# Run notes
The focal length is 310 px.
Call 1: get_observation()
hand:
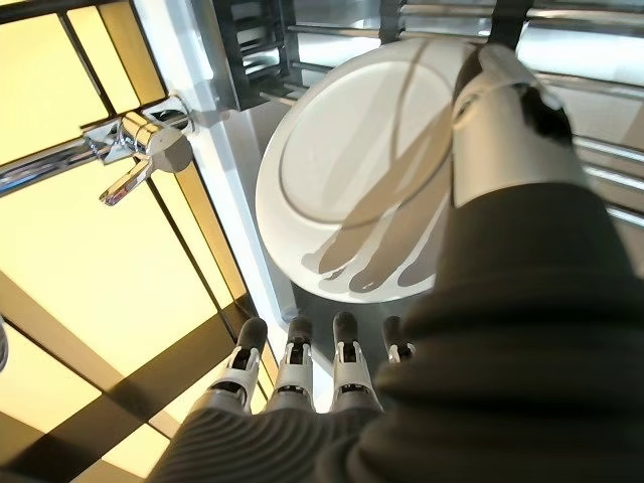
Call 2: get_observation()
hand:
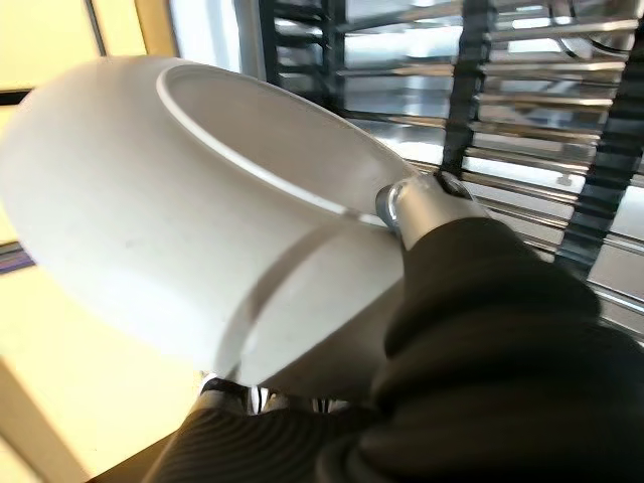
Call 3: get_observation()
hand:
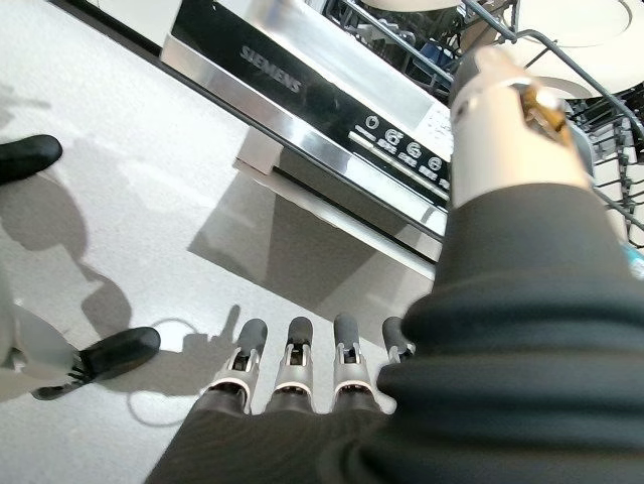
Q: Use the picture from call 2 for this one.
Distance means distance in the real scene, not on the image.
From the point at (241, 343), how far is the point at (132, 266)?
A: 3.1 cm.
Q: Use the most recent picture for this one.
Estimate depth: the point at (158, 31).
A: 61.9 cm.
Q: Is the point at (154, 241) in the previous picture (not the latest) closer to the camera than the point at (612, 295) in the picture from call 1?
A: No.
